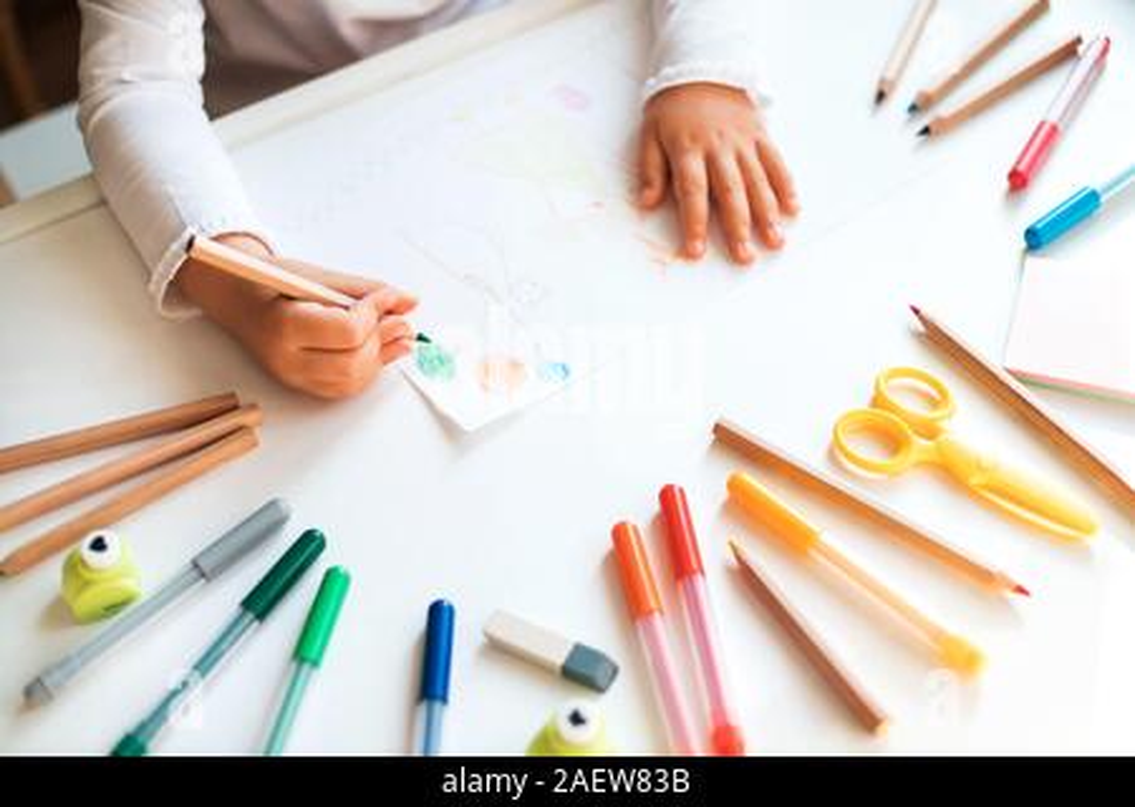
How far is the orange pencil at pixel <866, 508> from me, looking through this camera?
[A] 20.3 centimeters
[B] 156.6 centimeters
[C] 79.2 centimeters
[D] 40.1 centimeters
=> [C] 79.2 centimeters
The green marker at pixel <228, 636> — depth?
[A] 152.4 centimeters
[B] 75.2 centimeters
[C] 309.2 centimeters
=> [B] 75.2 centimeters
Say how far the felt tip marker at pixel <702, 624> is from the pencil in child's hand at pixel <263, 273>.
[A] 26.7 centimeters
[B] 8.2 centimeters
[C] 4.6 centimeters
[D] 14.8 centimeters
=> [A] 26.7 centimeters
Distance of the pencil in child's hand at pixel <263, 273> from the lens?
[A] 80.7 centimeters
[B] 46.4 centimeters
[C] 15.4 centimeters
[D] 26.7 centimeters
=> [A] 80.7 centimeters
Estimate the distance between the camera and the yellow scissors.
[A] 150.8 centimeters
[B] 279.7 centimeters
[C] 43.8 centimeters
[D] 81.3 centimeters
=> [D] 81.3 centimeters
